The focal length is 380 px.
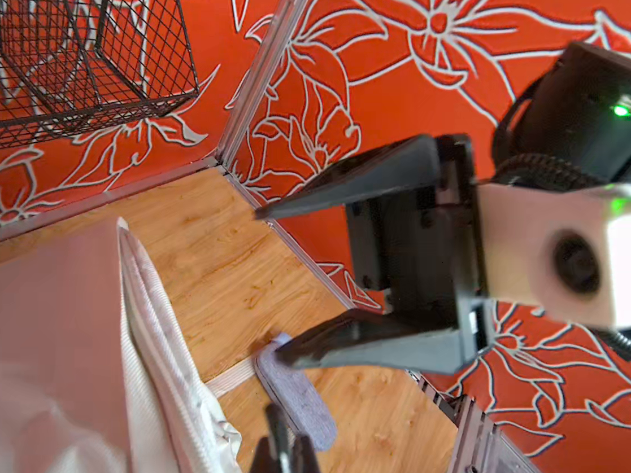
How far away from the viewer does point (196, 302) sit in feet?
1.989

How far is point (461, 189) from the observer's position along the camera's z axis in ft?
0.615

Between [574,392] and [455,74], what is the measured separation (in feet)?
1.834

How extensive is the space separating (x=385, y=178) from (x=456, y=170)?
0.145 feet

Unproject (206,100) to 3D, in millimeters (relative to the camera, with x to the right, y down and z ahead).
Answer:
(-213, -246, 719)

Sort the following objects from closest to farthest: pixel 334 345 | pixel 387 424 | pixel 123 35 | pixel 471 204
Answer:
pixel 334 345 → pixel 471 204 → pixel 123 35 → pixel 387 424

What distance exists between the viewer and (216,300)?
0.629m

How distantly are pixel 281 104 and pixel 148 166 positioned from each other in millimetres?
296

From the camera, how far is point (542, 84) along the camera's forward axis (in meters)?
0.218

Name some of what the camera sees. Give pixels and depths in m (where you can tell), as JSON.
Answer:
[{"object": "purple pouch", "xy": [297, 399], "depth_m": 0.557}, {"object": "white fabric", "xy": [26, 382]}]

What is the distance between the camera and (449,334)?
6.90 inches

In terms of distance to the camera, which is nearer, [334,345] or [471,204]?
[334,345]

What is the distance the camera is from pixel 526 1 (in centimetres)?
55.7

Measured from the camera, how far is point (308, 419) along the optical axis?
0.549 meters

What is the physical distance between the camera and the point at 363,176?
161 millimetres

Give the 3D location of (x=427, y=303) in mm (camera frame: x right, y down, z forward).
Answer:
(55, 31, 196)

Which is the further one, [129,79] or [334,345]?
[129,79]

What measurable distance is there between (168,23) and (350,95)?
340 mm
